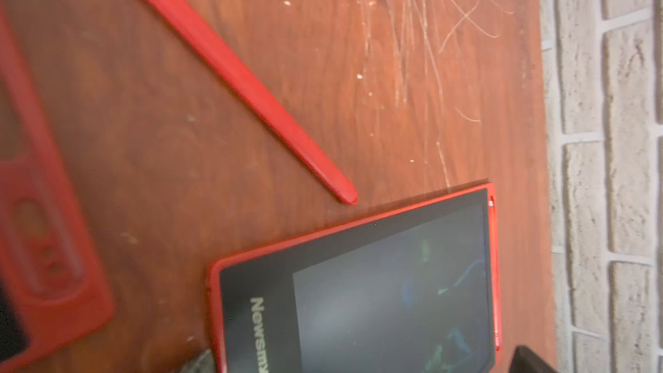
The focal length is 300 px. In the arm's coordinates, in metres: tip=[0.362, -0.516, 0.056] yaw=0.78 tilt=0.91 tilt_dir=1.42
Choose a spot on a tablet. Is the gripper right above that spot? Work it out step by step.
Tablet: at (360, 319)
Where the gripper would land: (308, 326)
Offset right in the picture: about 0.028 m
Offset up in the picture: about -0.006 m, after correcting for the viewing angle (in raw pixels, the point is above the landing spot)
Picture right, in the arm's axes = (cos(yaw), sin(yaw)) = (cos(0.78), sin(0.78)) = (0.711, 0.703)
Picture up, in the arm's axes = (-sin(yaw), cos(yaw)) = (-0.703, 0.711)
Move = offset right * picture right + offset up * picture up = 0.028 * (0.711, 0.703) + (-0.006) * (-0.703, 0.711) = (0.024, 0.015) m
New position = tip + move = (0.362, -0.516) + (0.024, 0.015) = (0.386, -0.501) m
Length of the move = sqrt(0.024^2 + 0.015^2) = 0.028 m
Lined up (within 0.02 m)? 0.028 >= 0.02, so no
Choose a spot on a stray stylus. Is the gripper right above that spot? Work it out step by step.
Stray stylus: at (221, 58)
Where the gripper would land: (308, 326)
Offset right in the picture: about -0.034 m
Offset up in the picture: about 0.086 m
Picture right, in the arm's axes = (cos(yaw), sin(yaw)) = (cos(0.78), sin(0.78)) = (0.711, 0.703)
Picture up, in the arm's axes = (-sin(yaw), cos(yaw)) = (-0.703, 0.711)
Move = offset right * picture right + offset up * picture up = -0.034 * (0.711, 0.703) + 0.086 * (-0.703, 0.711) = (-0.085, 0.037) m
New position = tip + move = (0.362, -0.516) + (-0.085, 0.037) = (0.277, -0.479) m
Length of the move = sqrt((-0.085)^2 + 0.037^2) = 0.093 m
Lined up (within 0.02 m)? 0.093 >= 0.02, so no
